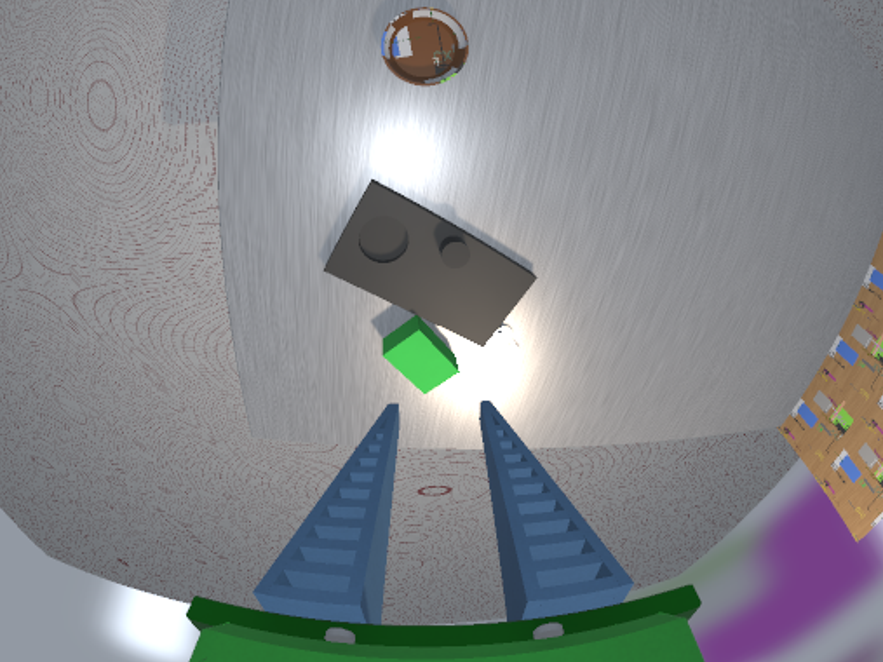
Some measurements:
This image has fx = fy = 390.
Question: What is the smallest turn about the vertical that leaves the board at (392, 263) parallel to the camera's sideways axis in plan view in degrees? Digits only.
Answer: 33

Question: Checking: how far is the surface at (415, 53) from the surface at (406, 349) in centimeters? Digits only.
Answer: 25.3

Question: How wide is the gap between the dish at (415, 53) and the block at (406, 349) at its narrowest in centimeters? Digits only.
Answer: 20.4

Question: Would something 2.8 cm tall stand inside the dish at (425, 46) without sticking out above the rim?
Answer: no

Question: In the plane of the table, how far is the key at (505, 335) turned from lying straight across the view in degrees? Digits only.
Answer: 48

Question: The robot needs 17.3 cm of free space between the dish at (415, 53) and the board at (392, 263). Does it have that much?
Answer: no

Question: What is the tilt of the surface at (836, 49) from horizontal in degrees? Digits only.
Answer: 0

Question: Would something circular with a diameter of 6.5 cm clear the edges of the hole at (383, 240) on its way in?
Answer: no

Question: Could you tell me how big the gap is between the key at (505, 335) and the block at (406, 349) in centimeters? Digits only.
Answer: 4.2

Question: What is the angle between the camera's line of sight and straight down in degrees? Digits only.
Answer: 33

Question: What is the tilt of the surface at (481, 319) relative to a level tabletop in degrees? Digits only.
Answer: 0

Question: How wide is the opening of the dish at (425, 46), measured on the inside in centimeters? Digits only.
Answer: 5.9

